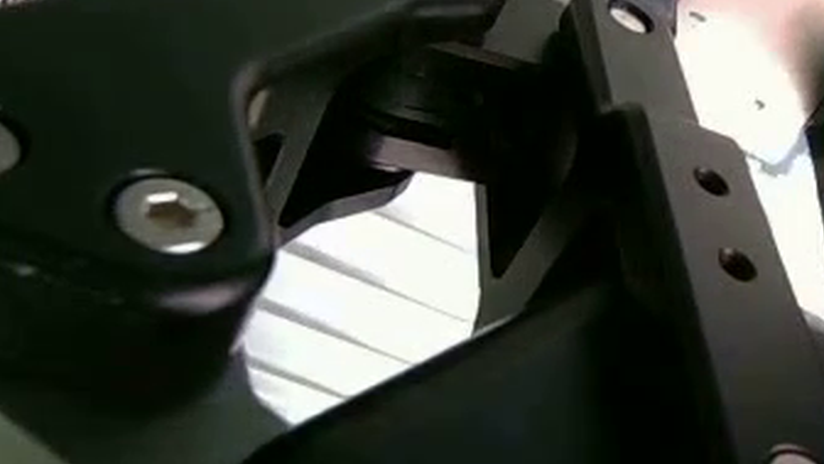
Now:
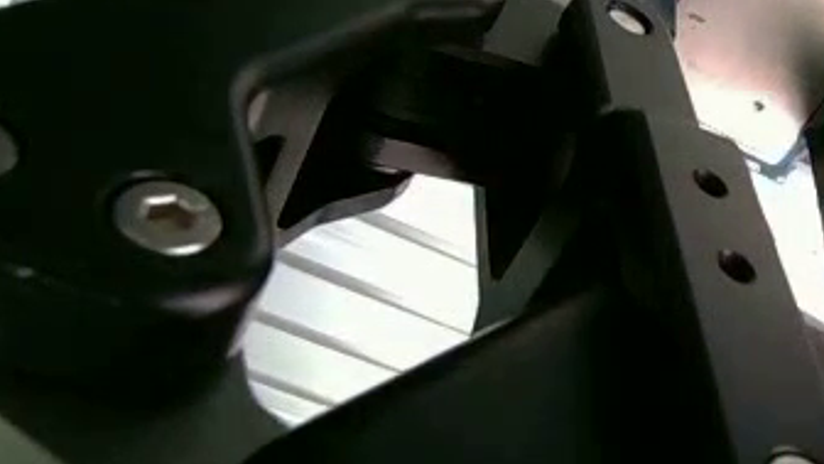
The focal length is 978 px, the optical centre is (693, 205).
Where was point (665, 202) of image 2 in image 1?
on the gripper
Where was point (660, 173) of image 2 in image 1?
on the gripper
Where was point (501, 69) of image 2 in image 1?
on the gripper
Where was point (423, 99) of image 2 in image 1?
on the gripper
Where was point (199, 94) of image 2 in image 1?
on the gripper
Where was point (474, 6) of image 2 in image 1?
on the gripper
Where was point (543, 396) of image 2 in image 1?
on the gripper
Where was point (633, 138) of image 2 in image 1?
on the gripper
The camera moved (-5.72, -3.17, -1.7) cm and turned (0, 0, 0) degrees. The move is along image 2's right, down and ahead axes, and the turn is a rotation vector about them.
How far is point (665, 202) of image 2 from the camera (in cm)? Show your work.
Same point in image 1: it moves with the camera, so can't triangulate
Depth ≈ 8.6 cm
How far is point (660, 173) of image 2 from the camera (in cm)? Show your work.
Same point in image 1: it moves with the camera, so can't triangulate
Depth ≈ 8.9 cm
